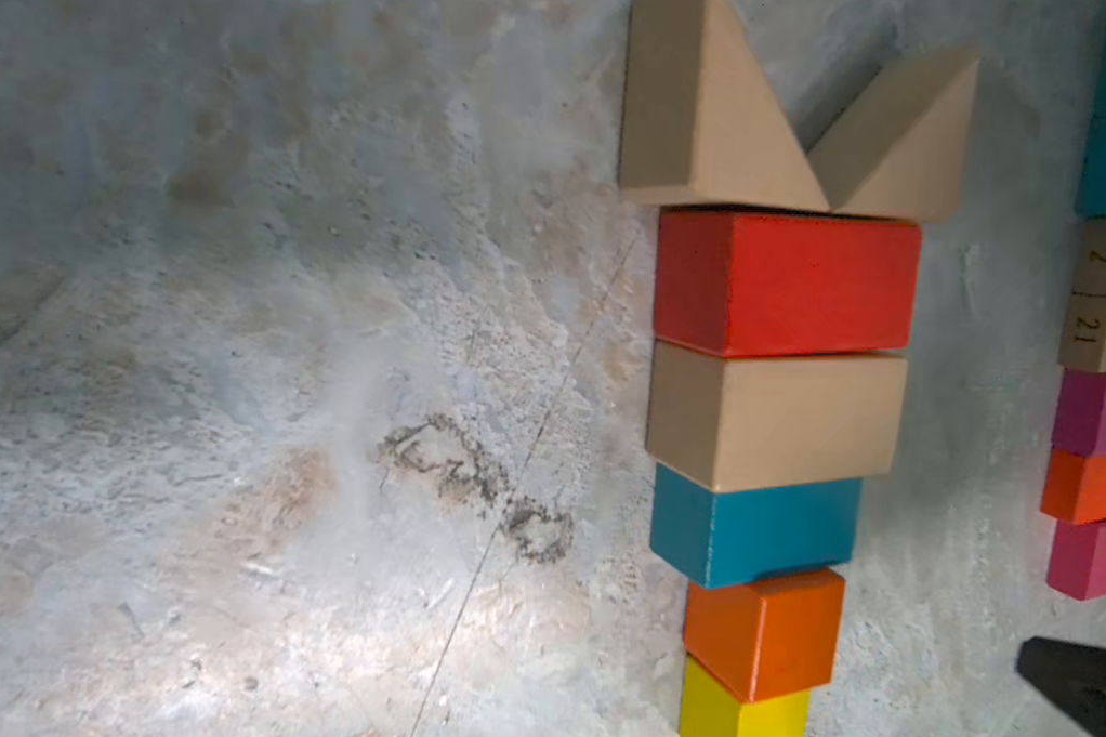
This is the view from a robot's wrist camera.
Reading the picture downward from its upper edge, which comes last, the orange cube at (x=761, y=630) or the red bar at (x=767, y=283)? The orange cube.
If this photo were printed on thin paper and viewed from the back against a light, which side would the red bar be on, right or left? Left.
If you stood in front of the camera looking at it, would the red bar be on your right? No.
